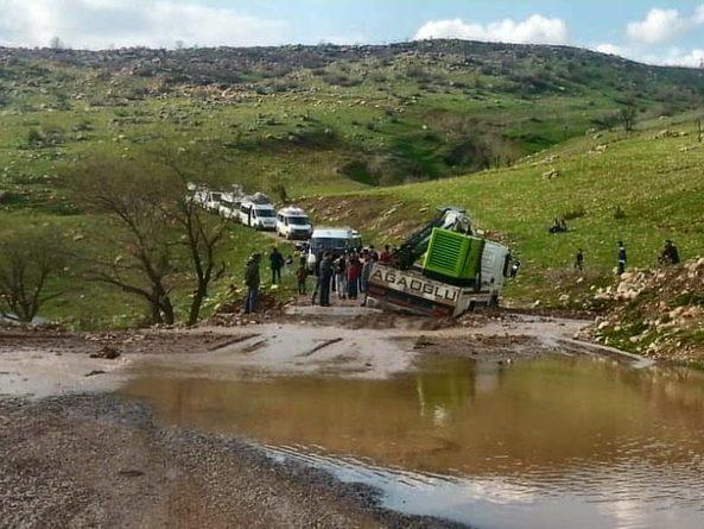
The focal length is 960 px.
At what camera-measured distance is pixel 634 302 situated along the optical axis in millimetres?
25915

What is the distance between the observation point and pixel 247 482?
1215 centimetres

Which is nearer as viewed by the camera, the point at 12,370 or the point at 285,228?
the point at 12,370

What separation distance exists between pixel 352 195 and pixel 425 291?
36.6 metres

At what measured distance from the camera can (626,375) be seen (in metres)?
20.7

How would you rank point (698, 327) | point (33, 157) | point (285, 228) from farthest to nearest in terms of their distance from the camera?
point (33, 157), point (285, 228), point (698, 327)

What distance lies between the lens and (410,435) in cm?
1496

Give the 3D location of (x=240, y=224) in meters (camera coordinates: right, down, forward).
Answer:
(-7.21, -2.61, 62.44)

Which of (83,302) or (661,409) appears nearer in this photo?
(661,409)

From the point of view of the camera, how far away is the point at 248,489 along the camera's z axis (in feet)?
39.0

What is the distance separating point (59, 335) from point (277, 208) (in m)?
43.4

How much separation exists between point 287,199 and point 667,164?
2787cm

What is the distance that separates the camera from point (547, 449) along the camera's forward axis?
46.9 ft

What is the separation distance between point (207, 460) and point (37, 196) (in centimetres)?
5273

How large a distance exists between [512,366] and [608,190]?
33148 mm

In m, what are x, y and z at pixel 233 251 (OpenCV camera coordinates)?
(-6.78, -0.75, 55.19)

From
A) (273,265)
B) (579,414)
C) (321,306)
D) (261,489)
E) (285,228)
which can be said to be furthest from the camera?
(285,228)

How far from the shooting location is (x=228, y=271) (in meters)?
50.4

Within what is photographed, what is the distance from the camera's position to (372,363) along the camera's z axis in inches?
859

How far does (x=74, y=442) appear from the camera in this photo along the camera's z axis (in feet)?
45.0

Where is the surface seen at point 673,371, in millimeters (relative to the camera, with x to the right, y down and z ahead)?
(6992, 2322, 20905)

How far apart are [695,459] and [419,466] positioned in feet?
13.7

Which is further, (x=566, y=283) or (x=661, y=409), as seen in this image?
(x=566, y=283)
